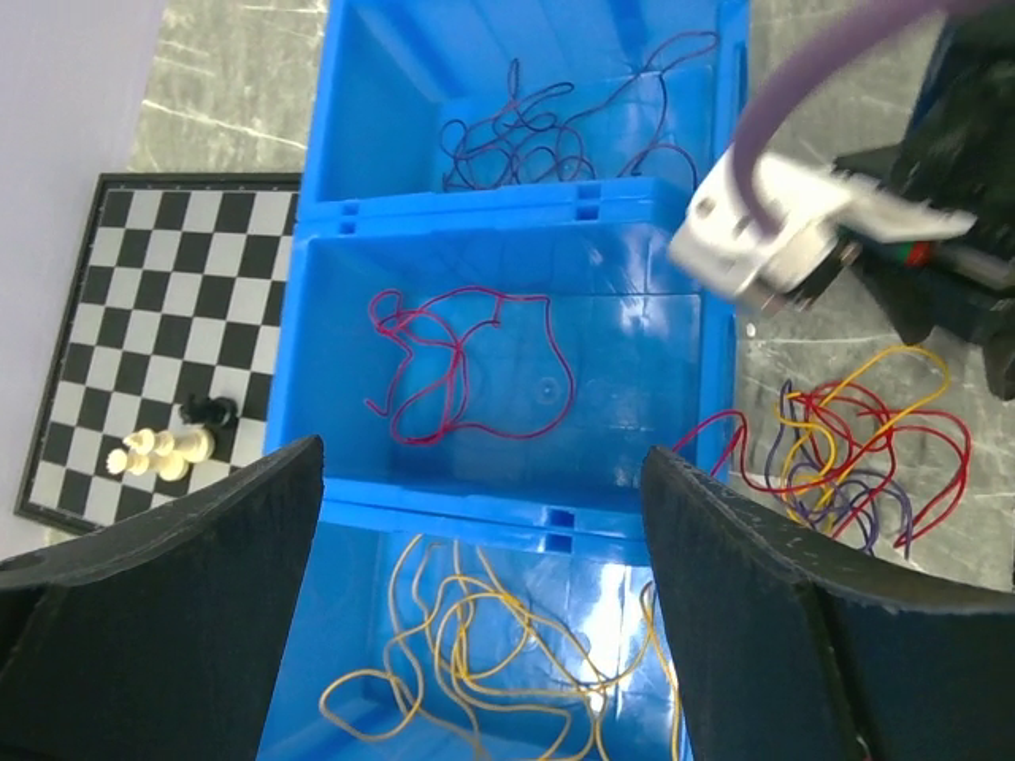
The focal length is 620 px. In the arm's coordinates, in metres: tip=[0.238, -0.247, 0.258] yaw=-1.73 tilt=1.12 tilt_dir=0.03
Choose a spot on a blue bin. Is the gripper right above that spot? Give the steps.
Blue bin: at (409, 67)
Where the gripper would land: (648, 489)
Offset right in the picture ≈ -0.141 m
Offset up in the picture ≈ 0.284 m
Picture right, in the arm's axes = (cos(yaw), sin(yaw)) = (cos(-1.73), sin(-1.73)) = (-0.159, -0.987)
Picture up, in the arm's axes = (-sin(yaw), cos(yaw)) = (0.987, -0.159)
Move = offset right × picture right + offset up × picture up = -0.141 × (-0.159, -0.987) + 0.284 × (0.987, -0.159) = (0.303, 0.094) m
New position = tip + move = (0.238, -0.247) + (0.303, 0.094) = (0.541, -0.153) m
Distance to move = √(0.303² + 0.094²) = 0.317 m
Lined up (within 0.02 m)? 0.317 ≥ 0.02, so no
